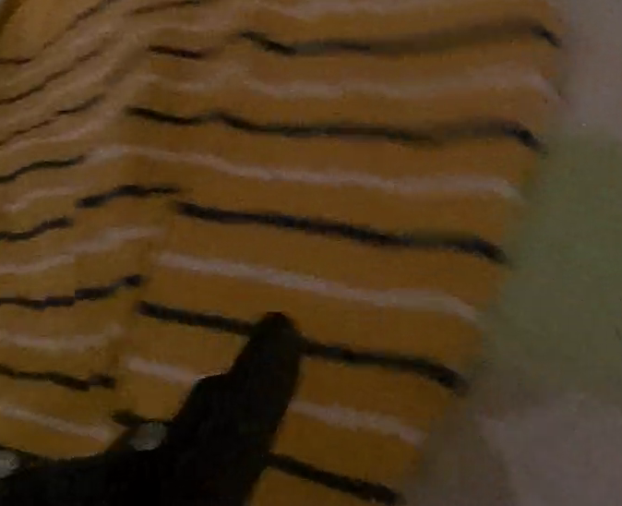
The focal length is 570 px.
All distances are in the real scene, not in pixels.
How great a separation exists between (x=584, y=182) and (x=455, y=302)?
0.062 meters

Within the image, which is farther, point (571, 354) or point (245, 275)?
point (245, 275)

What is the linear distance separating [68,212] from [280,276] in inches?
5.20

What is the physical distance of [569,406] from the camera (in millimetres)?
156

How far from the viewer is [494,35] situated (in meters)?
0.198

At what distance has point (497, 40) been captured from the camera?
197 mm

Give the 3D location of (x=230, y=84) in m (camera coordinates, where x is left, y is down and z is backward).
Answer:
(0.037, -0.071, -0.238)

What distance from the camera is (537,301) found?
17.1 centimetres

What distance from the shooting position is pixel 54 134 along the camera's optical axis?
0.965ft

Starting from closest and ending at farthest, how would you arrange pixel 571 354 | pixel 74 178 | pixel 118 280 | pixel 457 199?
pixel 571 354 < pixel 457 199 < pixel 118 280 < pixel 74 178

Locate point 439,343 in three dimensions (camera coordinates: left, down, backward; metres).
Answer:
(-0.039, 0.029, -0.175)

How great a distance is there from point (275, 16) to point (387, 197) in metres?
0.110

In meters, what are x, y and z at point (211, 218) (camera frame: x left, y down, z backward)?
(0.039, -0.013, -0.220)

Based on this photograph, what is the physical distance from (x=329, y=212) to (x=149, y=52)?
0.145 meters

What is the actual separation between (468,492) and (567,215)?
0.097m

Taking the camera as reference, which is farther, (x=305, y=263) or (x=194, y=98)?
(x=194, y=98)

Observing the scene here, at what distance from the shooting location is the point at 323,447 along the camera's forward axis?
0.592ft

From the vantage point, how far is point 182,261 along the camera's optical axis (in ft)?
0.724

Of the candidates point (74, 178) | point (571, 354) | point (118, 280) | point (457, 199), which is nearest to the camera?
point (571, 354)

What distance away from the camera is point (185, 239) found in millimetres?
223

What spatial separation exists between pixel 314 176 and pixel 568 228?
0.093m

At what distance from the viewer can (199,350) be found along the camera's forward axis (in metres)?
0.205
